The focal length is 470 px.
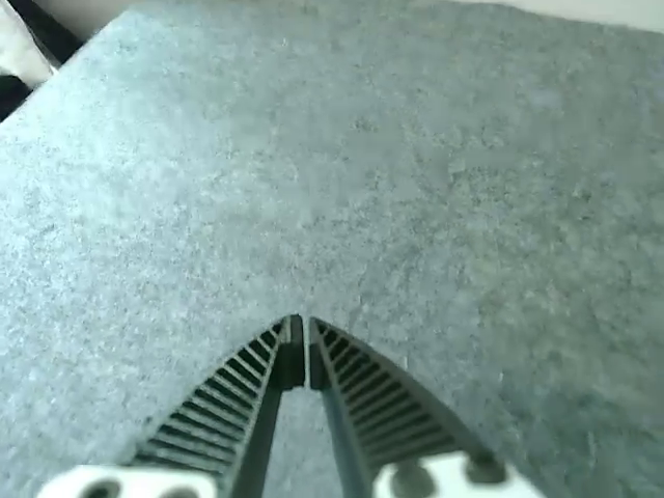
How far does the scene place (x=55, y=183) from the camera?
38.3 cm

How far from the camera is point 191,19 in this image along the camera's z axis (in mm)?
488

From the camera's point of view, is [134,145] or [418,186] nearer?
[418,186]

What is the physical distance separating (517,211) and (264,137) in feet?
0.679

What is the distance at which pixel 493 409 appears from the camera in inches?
10.20

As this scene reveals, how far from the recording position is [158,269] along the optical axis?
0.330 m

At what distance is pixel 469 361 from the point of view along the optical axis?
0.901ft

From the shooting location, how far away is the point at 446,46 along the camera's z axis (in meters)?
0.430

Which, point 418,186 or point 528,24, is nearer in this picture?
point 418,186

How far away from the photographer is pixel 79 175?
0.385 metres

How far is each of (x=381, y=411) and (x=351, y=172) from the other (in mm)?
283

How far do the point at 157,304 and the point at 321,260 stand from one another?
0.114 m

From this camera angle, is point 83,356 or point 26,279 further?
point 26,279

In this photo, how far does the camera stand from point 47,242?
35.2 centimetres

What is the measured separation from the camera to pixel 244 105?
1.355 ft

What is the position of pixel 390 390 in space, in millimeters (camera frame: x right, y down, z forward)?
(13, 30, 101)

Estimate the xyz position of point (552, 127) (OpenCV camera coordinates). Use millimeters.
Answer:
(173, -96, 367)

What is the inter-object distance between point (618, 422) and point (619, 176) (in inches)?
6.95

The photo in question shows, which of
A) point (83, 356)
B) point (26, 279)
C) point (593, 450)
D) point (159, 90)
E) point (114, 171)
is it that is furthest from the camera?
point (159, 90)

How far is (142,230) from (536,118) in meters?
0.317

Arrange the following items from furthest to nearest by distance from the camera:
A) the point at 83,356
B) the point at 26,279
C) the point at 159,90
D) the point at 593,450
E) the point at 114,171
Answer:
the point at 159,90
the point at 114,171
the point at 26,279
the point at 83,356
the point at 593,450

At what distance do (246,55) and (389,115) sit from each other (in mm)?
160

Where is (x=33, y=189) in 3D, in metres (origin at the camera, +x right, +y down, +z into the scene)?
(-0.240, -0.049, 0.381)
